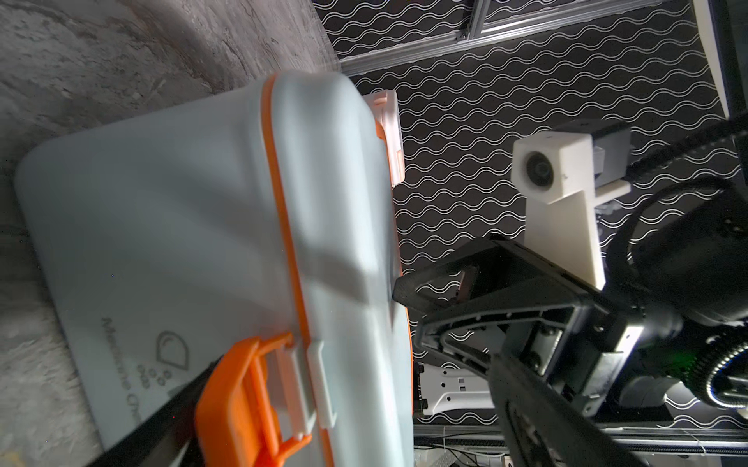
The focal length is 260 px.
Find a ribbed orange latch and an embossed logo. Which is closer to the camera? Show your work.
Ribbed orange latch: at (243, 388), depth ≈ 7.2 cm
Embossed logo: at (174, 355), depth ≈ 11.2 cm
Depths: 7.2 < 11.2
Closer: ribbed orange latch
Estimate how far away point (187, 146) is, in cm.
9.2
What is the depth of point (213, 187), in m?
0.093
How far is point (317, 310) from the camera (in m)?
0.095
